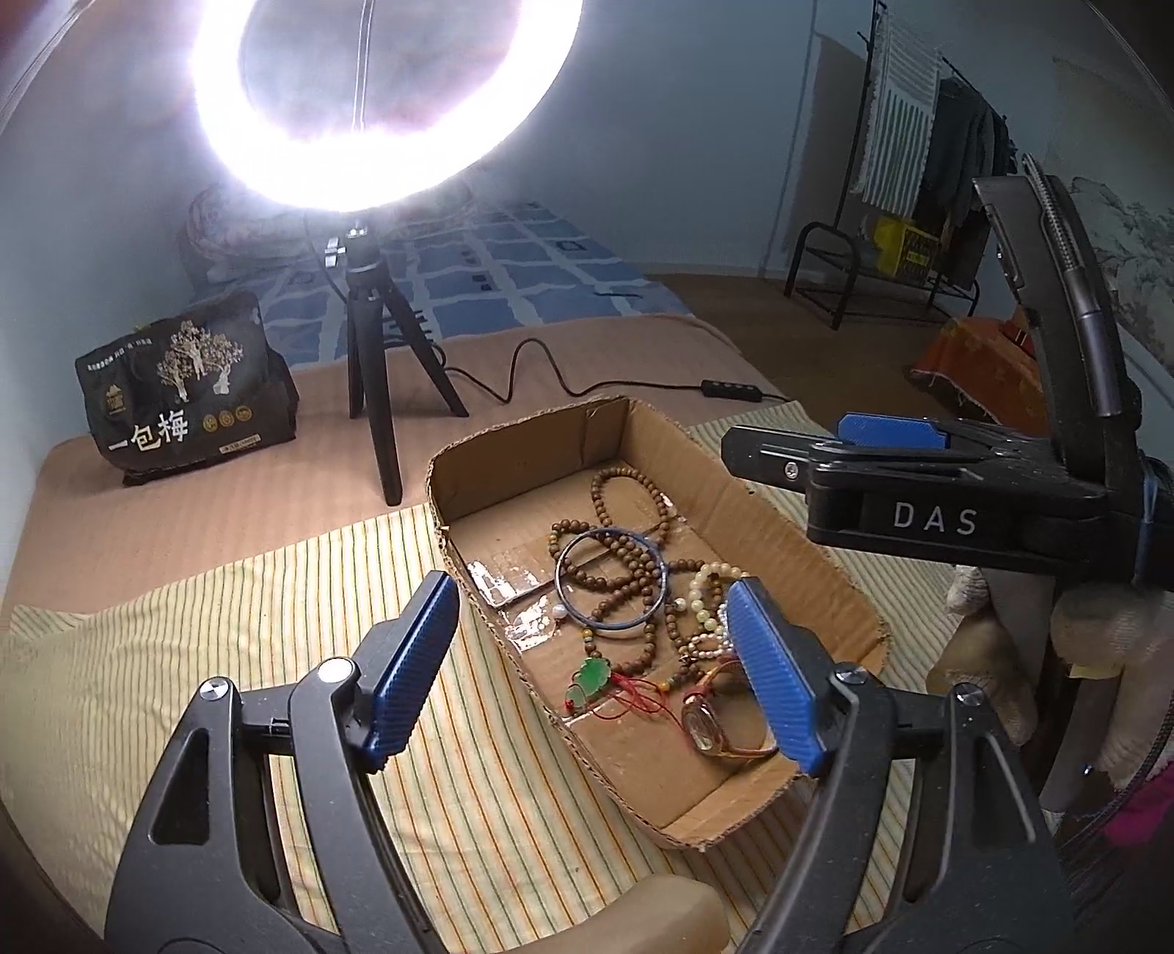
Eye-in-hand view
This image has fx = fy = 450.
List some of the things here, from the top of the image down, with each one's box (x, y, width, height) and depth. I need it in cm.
1. blue bed sheet: [217, 203, 473, 165], 79.1 cm
2. cardboard box: [427, 398, 456, 450], 31.9 cm
3. green jade pendant: [573, 658, 39, 41], 23.1 cm

